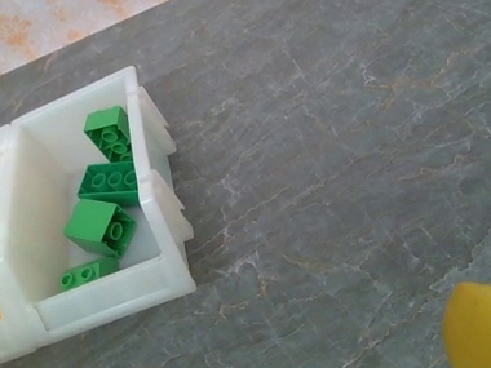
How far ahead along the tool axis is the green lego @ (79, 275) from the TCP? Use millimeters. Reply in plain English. Counting only the direction the gripper points, the green lego @ (79, 275) is ahead of the jaw tips by 204 mm.
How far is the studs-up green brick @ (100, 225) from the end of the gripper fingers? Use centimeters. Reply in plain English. Straight-line range from the fingertips to the studs-up green brick @ (100, 225): 29.4 cm.
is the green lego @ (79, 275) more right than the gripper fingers No.
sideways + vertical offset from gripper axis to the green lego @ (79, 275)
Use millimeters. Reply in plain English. To line the gripper up with the green lego @ (79, 275) in its own frame, it should move 79 mm left and 186 mm down.
